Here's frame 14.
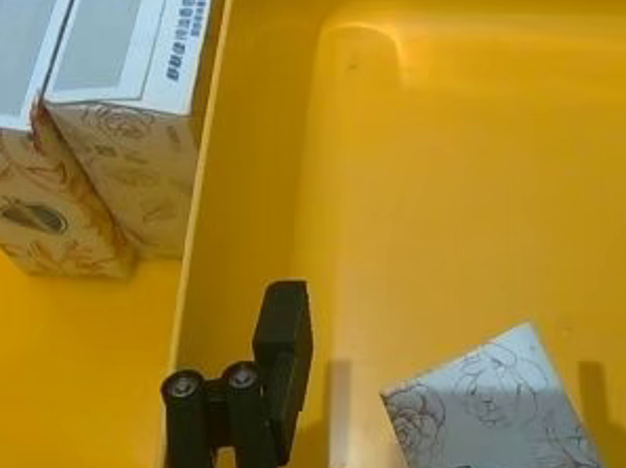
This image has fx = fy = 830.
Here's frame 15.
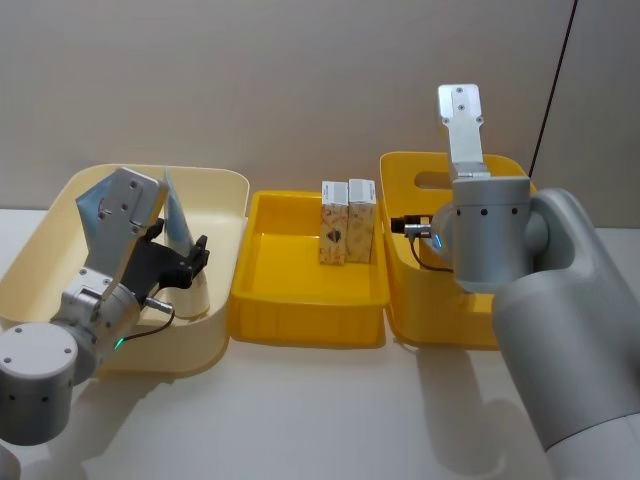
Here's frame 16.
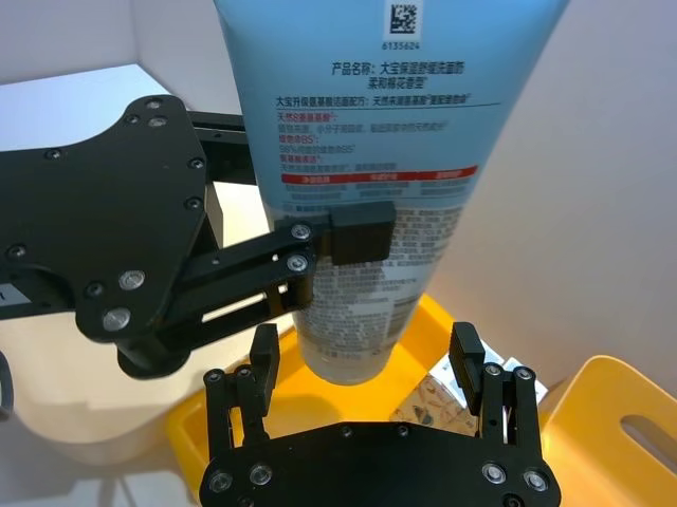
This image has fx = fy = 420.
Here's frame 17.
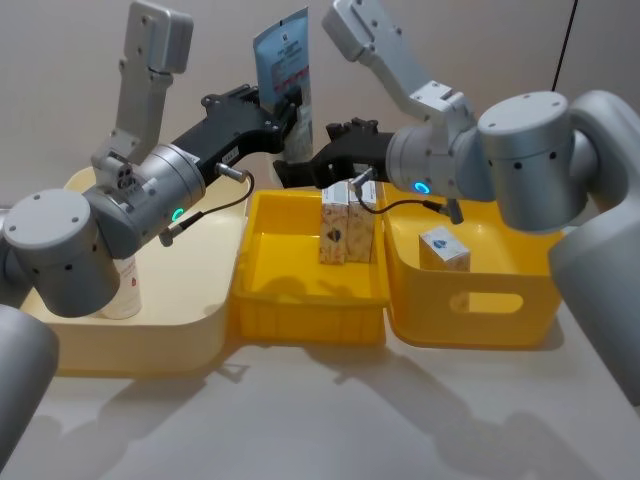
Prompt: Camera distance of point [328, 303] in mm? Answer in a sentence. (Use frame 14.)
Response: Along the camera's viewing axis, point [328, 303] is 291 mm out.

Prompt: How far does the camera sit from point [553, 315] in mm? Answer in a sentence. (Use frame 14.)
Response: Seen from the camera, point [553, 315] lies at a depth of 283 mm.

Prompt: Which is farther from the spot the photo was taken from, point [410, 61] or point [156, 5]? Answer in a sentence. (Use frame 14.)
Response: Looking at point [410, 61] and point [156, 5], the one further back is point [410, 61].

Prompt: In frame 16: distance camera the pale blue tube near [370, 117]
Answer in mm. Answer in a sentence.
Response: The distance from the camera to the pale blue tube near [370, 117] is 97 mm.

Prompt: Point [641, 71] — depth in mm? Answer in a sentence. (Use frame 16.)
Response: The photo places point [641, 71] at a depth of 254 mm.

